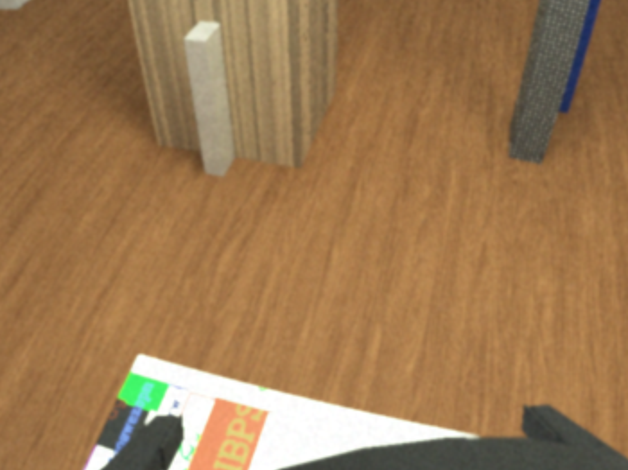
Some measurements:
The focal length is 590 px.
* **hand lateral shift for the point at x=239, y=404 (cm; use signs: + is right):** -7.6
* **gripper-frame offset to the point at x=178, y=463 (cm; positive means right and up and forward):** (-12.6, -17.2, +32.3)
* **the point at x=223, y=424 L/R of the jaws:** left
